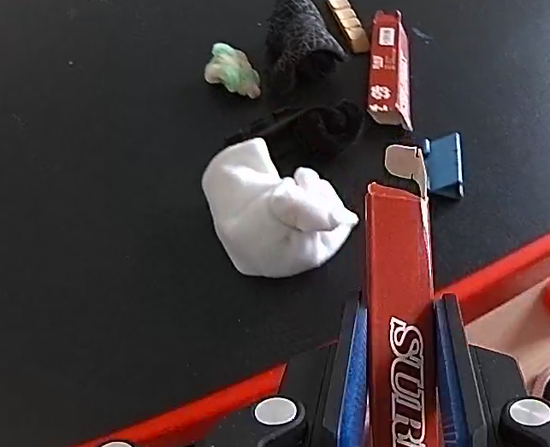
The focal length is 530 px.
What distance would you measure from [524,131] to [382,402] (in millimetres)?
223

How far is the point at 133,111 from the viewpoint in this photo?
0.293m

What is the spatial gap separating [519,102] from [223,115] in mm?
174

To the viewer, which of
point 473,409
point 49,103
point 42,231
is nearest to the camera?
point 473,409

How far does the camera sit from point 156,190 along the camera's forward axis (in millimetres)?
264

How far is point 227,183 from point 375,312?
129 mm

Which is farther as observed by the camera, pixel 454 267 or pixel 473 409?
pixel 454 267

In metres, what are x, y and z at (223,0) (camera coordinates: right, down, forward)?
(-0.041, -0.153, 0.344)

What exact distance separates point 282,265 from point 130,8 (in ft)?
0.777

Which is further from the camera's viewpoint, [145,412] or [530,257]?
[530,257]

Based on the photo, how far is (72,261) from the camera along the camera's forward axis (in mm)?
245

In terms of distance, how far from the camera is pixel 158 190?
26.3cm

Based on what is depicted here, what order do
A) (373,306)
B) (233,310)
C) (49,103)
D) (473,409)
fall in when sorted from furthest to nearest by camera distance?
(49,103) → (233,310) → (373,306) → (473,409)

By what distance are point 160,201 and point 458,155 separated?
0.151m

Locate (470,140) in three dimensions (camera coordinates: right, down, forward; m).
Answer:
(0.105, -0.045, 0.269)

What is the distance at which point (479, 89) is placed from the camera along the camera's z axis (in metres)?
0.289

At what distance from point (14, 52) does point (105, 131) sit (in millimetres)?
123

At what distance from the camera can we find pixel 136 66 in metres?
0.314

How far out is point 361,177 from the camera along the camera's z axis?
0.260m

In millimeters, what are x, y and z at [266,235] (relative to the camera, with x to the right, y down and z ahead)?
(-4, 5, 214)

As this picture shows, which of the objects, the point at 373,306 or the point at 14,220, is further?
the point at 14,220

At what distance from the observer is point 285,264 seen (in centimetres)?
21.9

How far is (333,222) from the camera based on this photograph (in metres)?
0.202
